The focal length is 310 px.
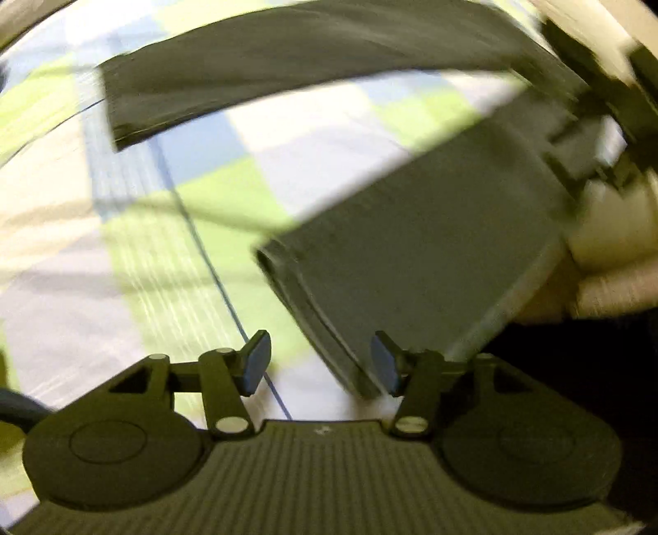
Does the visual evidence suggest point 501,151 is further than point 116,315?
Yes

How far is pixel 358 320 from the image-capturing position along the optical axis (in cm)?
20.8

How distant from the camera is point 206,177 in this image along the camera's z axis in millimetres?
222

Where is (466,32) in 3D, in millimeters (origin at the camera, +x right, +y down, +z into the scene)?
(250, -403, 371)

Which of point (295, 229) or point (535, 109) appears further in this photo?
point (535, 109)

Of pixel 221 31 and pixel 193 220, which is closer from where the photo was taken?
pixel 193 220

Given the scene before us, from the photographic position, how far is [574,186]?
0.31 meters

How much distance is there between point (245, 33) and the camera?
27.3 centimetres

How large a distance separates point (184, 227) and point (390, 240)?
6.18 inches

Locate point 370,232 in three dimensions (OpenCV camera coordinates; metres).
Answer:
(0.036, -0.025, 0.233)

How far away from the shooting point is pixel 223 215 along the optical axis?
0.22m

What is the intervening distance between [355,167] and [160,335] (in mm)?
203

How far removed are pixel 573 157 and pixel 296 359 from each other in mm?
477

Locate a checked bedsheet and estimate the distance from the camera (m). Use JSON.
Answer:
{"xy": [337, 135], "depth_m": 0.255}

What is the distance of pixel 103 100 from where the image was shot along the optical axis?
0.22 m

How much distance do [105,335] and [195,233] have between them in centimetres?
10.5

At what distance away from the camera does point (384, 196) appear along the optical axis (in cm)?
24.7

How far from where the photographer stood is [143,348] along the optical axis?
0.18m
